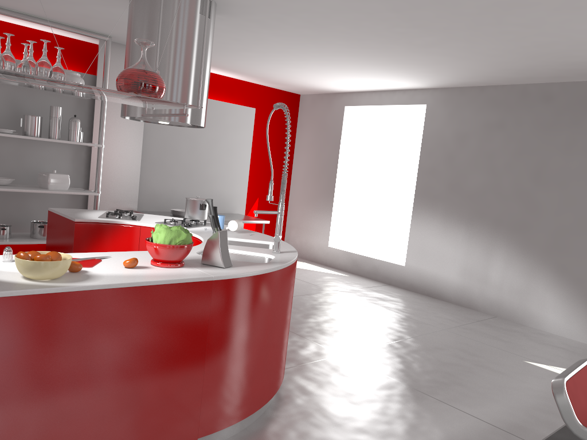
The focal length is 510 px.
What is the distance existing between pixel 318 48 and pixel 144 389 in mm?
3811

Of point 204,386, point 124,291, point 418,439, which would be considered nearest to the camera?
point 124,291

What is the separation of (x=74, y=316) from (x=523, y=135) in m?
5.10

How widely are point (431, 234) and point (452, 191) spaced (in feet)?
1.94

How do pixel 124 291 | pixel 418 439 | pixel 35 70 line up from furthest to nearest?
pixel 418 439, pixel 124 291, pixel 35 70

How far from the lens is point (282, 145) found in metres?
8.11

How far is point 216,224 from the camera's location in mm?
2559

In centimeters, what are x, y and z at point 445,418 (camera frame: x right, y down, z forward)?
(93, 121, 310)

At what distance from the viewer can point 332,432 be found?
278 cm

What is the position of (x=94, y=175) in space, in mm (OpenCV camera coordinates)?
(-2273, -508, 5817)

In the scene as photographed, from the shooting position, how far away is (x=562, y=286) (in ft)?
17.2

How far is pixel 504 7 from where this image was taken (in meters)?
3.33

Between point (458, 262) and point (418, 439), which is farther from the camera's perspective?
point (458, 262)

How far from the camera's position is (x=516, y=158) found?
561cm

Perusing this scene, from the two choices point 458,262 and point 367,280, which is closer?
point 458,262

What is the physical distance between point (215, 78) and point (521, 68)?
13.1 feet

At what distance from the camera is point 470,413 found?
3.20 metres

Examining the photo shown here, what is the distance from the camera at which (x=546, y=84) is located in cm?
538

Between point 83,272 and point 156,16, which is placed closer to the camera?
point 83,272

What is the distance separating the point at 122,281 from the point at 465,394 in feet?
8.35

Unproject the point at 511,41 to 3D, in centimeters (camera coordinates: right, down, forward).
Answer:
(174, -142, 406)

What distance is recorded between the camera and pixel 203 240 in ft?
10.9

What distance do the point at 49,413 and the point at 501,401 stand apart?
284 centimetres
